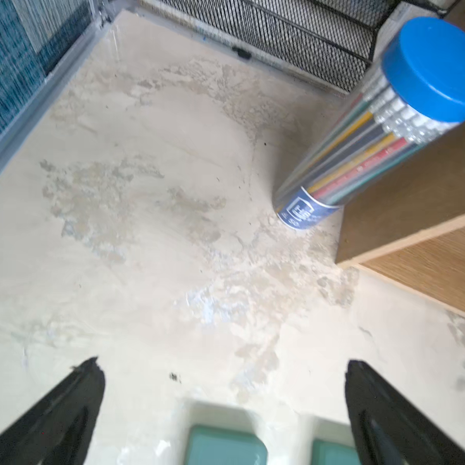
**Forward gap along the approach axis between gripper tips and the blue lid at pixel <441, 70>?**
111mm.

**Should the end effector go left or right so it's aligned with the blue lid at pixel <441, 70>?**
Right.

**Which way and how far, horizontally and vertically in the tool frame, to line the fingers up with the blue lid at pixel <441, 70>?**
125mm right / 96mm up.

